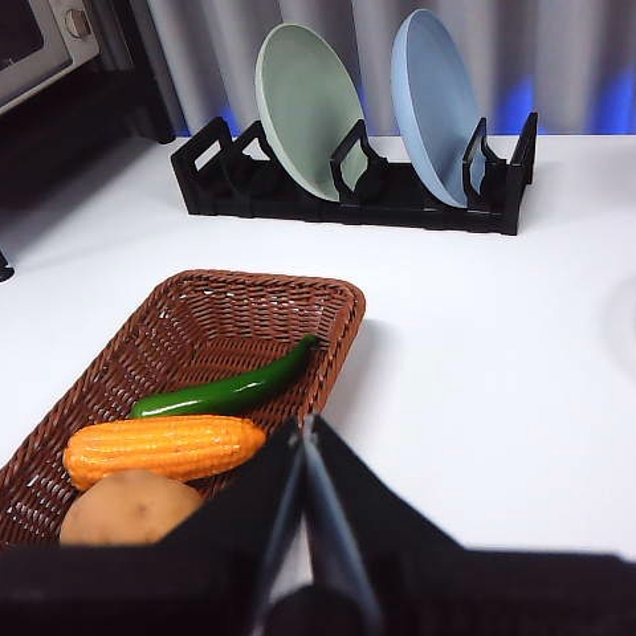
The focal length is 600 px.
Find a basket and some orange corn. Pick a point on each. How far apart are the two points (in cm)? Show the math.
Basket: pixel (188, 339), depth ≈ 54.0 cm
Orange corn: pixel (163, 447), depth ≈ 40.1 cm
Gap across the image ≈ 6.7 cm
Depth gap = 54.0 − 40.1 = 13.9 cm
Total distance = √(gap across the image² + depth gap²) = √(6.7² + 13.9²) = 15.4 cm
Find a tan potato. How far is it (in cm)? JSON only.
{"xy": [131, 510], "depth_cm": 34.7}
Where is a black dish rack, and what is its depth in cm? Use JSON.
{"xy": [361, 184], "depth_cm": 69.9}
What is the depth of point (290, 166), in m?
0.635
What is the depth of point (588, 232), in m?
0.597
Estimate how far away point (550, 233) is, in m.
0.606
